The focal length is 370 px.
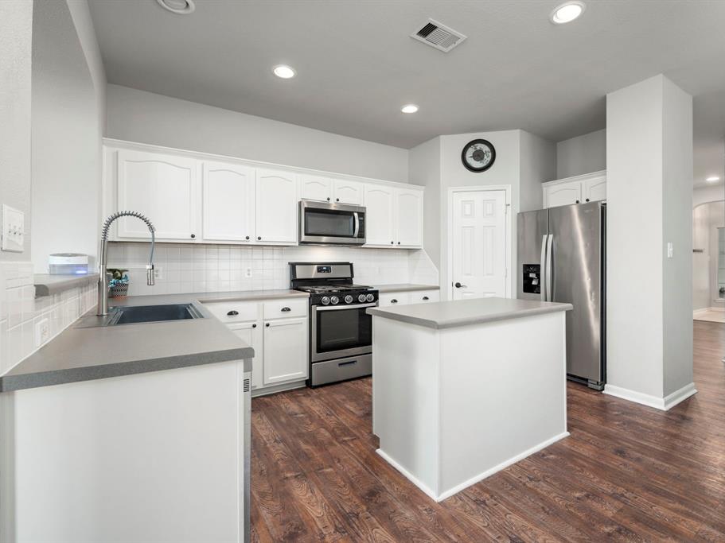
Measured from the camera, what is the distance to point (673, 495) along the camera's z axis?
5.80 feet

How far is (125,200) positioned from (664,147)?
4.27 metres

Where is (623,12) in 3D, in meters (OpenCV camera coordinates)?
(1.56, -1.54, 2.15)

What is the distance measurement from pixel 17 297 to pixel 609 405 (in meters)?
3.60

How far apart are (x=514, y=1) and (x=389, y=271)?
3.09 m

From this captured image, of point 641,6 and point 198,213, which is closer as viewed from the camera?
point 641,6

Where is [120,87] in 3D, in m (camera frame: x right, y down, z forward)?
(-2.07, -1.58, 3.25)

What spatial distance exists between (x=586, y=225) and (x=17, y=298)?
378 cm

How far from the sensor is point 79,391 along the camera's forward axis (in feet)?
3.25

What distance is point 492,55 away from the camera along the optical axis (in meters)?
2.67

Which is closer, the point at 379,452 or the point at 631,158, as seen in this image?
the point at 379,452

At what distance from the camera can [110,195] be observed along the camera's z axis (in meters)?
2.90

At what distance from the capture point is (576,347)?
344 centimetres

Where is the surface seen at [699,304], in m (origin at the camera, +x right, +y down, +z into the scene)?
(7.34, 0.71, 7.82)

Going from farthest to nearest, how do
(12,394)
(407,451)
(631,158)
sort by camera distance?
(631,158), (407,451), (12,394)

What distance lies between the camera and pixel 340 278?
4.21 meters

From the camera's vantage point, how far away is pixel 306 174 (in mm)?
3770

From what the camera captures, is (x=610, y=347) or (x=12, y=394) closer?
(x=12, y=394)

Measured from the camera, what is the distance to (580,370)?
3.41 meters

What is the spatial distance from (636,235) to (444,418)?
7.95 feet

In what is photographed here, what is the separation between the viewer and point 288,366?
11.0 feet

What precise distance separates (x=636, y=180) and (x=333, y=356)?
120 inches

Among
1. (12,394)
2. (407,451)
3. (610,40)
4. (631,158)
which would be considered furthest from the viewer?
(631,158)
